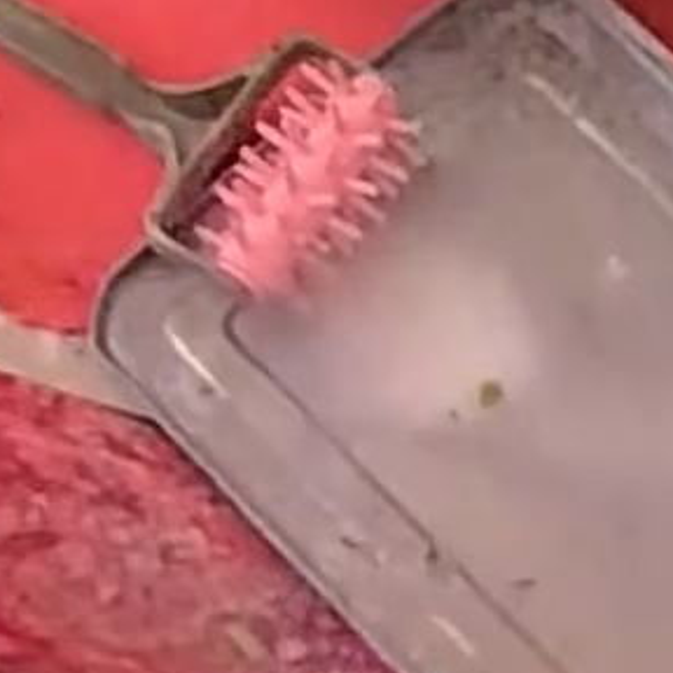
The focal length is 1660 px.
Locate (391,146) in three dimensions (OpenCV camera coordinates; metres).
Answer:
(0.019, -0.066, 0.581)

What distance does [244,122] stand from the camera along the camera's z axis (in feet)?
1.957

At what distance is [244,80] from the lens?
1.991 feet

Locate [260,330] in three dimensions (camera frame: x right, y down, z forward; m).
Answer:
(-0.027, -0.002, 0.605)

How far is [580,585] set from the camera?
0.559 meters

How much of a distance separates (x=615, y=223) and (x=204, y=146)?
15.5 centimetres

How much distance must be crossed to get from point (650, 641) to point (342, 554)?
109 millimetres

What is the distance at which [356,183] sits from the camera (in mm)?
580

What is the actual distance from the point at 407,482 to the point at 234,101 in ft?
0.495

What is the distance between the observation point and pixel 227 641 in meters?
0.562

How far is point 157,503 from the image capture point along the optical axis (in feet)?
1.846

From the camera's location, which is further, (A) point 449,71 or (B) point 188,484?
(A) point 449,71

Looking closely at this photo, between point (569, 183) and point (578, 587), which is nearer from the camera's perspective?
point (578, 587)

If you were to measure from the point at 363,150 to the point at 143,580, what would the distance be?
0.165 m

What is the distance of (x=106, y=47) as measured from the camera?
64.7cm

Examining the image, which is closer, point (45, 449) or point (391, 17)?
point (45, 449)

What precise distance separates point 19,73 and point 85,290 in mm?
98

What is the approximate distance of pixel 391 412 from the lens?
58.7 cm

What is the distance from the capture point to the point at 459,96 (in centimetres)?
63.3

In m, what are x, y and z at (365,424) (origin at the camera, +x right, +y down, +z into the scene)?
(0.010, 0.031, 0.586)

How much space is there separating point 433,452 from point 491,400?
28 mm
